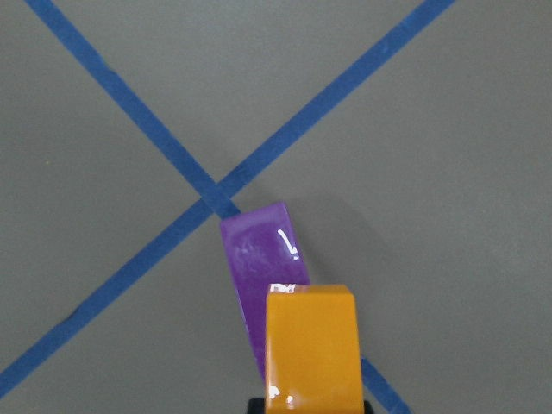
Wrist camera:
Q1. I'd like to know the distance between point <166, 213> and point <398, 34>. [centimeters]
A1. 14 cm

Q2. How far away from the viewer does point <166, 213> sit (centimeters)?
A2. 19 cm

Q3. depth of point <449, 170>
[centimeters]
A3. 19 cm

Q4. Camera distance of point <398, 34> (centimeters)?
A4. 19 cm

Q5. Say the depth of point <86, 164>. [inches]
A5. 8 in

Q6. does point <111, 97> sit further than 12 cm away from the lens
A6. yep

